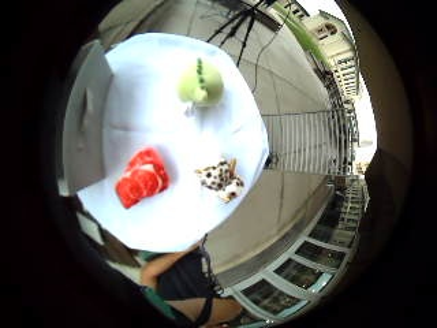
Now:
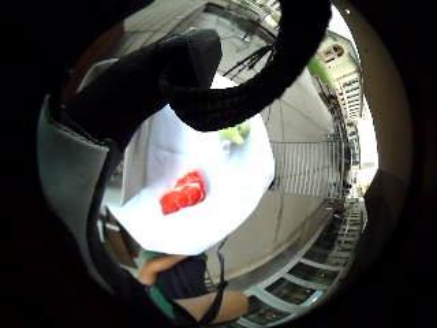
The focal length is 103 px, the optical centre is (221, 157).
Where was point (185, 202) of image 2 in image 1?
[138, 192]
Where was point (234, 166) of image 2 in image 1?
[209, 137]
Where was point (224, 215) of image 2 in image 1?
[204, 204]
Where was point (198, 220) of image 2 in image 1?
[170, 214]
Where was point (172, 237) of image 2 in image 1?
[146, 235]
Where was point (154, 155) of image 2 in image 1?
[109, 137]
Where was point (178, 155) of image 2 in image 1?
[134, 133]
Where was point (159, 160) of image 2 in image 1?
[113, 143]
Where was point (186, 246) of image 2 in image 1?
[165, 245]
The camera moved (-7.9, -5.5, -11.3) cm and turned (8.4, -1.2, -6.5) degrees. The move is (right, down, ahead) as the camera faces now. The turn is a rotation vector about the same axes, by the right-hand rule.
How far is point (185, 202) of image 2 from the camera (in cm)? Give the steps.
Same point in image 1: (138, 192)
Lens distortion: too large to triangulate
Depth by eye ≈ 29.8 cm
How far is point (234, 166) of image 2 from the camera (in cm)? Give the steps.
Same point in image 1: (209, 137)
Lens distortion: small
Without the rotation = (209, 137) rotated by (-8.4, 1.2, 6.5) degrees = (213, 151)
Parallax in x = 213 - 234 = -21 px
Pixels from centre = 213 - 221 = -8 px
Depth = (focal length · move right - pixels from centre · move ahead) / parallax = (103 · (-7.9) - (-8) · (-11.3)) / (-21) = (-813.7 - 90.4) / (-21) = -904.1 / (-21) = 43.1 cm
